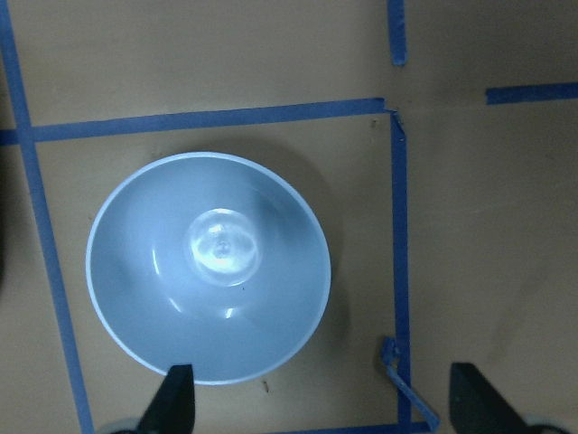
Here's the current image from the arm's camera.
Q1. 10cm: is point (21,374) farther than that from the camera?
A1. Yes

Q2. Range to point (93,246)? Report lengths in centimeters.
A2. 23.1cm

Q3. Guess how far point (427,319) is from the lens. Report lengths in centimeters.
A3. 29.2cm

